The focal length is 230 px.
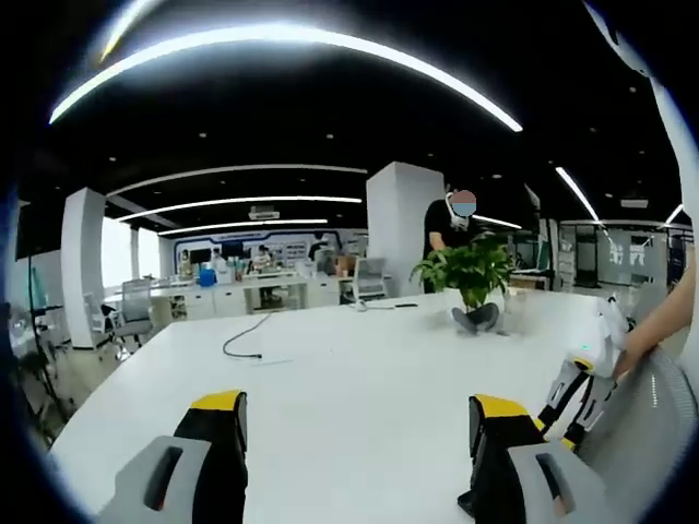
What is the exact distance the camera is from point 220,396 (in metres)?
0.089

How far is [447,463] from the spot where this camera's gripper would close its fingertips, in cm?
22.8

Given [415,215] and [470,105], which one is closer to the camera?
[470,105]

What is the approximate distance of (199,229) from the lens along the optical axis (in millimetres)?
4299

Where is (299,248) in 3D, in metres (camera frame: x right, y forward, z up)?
(-1.298, 4.702, 0.724)

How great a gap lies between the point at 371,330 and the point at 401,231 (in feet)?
8.706

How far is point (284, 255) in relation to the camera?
462.4cm

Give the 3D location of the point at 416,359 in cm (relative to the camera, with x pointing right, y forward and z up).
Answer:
(13.6, 53.7, -19.0)

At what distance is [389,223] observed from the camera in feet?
11.237

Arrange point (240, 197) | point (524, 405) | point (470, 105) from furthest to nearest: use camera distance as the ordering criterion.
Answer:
point (240, 197), point (470, 105), point (524, 405)

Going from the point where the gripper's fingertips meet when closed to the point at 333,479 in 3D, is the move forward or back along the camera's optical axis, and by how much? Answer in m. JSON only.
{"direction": "forward", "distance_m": 0.076}

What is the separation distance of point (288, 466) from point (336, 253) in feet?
11.155

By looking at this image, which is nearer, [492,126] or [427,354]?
[427,354]

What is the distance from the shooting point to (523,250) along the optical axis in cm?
520.3

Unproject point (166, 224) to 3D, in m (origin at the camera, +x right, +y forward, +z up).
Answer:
(-4.708, 3.953, 1.414)

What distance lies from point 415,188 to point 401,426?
11.431 ft

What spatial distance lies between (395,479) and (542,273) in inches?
72.20

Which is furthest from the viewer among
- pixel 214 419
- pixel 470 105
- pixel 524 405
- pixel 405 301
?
pixel 470 105

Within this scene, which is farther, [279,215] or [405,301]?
[279,215]

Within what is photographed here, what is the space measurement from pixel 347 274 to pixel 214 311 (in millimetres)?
1802

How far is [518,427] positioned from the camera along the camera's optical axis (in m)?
0.064

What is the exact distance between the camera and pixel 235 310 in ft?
7.681

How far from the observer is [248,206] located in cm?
450.8

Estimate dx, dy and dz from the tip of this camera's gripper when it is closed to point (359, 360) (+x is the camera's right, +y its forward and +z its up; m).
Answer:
(-0.002, 0.430, -0.145)

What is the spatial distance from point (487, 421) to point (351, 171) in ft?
13.902

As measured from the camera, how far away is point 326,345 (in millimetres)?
661

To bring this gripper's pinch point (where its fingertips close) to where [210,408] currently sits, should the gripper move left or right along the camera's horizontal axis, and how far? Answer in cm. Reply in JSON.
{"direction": "left", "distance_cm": 6.7}
